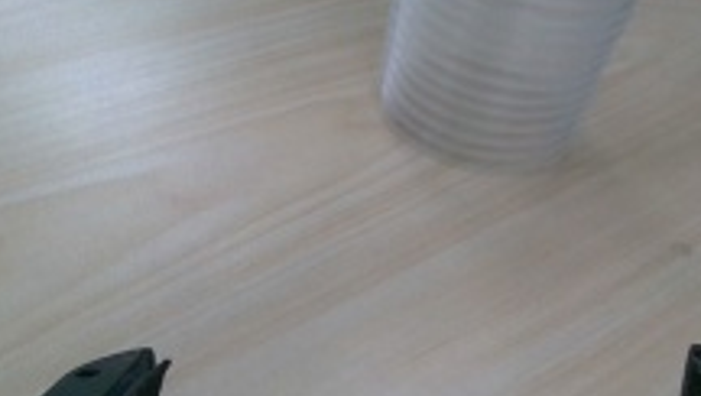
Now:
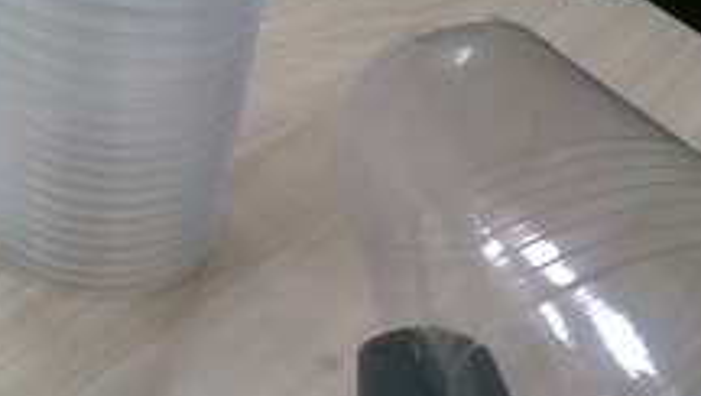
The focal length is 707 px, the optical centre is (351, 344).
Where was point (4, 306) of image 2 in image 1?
[407, 169]
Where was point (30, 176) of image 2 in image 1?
[457, 51]
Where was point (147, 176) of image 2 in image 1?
[554, 53]
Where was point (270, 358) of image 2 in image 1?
[627, 237]
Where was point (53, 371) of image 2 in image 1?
[447, 219]
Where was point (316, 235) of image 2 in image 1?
[662, 148]
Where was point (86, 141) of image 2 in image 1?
[516, 14]
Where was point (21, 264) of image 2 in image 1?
[420, 138]
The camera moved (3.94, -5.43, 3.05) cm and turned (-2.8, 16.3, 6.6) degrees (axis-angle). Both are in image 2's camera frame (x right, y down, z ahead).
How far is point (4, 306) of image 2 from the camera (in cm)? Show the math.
In image 1: (407, 169)
Lens distortion: small
Without the rotation = (407, 169) rotated by (2.8, -16.3, -6.6) degrees = (180, 134)
Shift in x = 180 − 4 = 176 px
Pixels from centre = 180 − 351 = -171 px
Depth = (focal length × move right − pixels from centre × move ahead) ÷ shift = (707 × 3.94 − (-171) × 3.05) ÷ 176 = (2785.58 − (-521.55)) ÷ 176 = 3307.13 ÷ 176 = 18.8 cm
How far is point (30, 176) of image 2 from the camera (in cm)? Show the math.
In image 1: (457, 51)
Lens distortion: small
Without the rotation = (457, 51) rotated by (2.8, -16.3, -6.6) degrees = (217, 9)
Shift in x = 217 − 30 = 187 px
Pixels from centre = 217 − 351 = -134 px
Depth = (focal length × move right − pixels from centre × move ahead) ÷ shift = (707 × 3.94 − (-134) × 3.05) ÷ 187 = (2785.58 − (-408.7)) ÷ 187 = 3194.28 ÷ 187 = 17.1 cm
